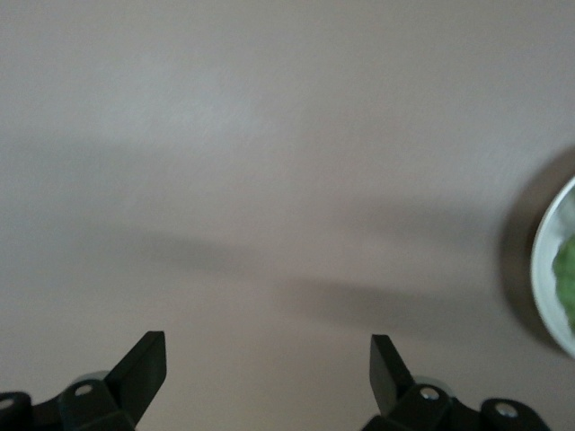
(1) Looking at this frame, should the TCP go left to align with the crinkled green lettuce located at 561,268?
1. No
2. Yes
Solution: 1
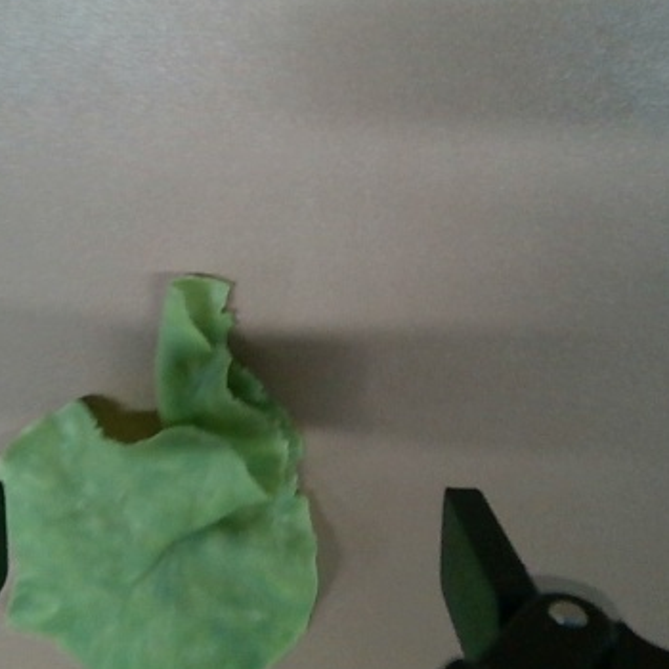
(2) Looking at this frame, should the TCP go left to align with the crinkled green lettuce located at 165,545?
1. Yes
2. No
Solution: 1
